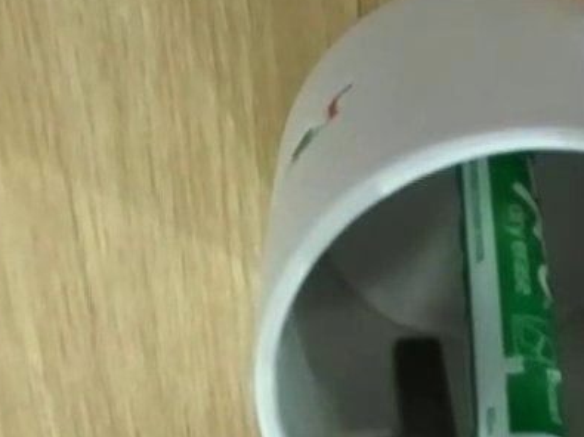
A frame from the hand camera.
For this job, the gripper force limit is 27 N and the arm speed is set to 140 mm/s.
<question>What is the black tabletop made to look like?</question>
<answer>It isn't black; it's light wood grain.</answer>
<question>In terms of distance to the camera, which is greater: the white mug @ (445, 70) or pixel (104, 387)?</question>
<answer>Pixel (104, 387).</answer>
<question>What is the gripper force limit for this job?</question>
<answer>The gripper force limit is 27 N.</answer>
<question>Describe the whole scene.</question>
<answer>A white cup-like container sits on a light wood-grain surface, with its open end facing the camera. Inside it are a green and white dry erase marker and a dark, blurry shape. The outside of the container has a small red and dark green mark on it.</answer>
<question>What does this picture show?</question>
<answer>It shows a close view of a white container holding a green dry erase marker on a wood-grain surface.</answer>
